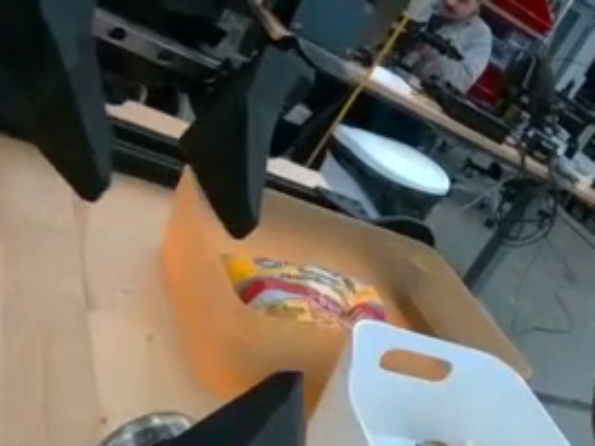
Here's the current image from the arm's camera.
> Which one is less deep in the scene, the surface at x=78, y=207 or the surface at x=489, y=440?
The surface at x=489, y=440.
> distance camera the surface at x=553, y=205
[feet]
Approximately 10.1 ft.
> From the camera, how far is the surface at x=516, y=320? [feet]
Approximately 10.8 ft.
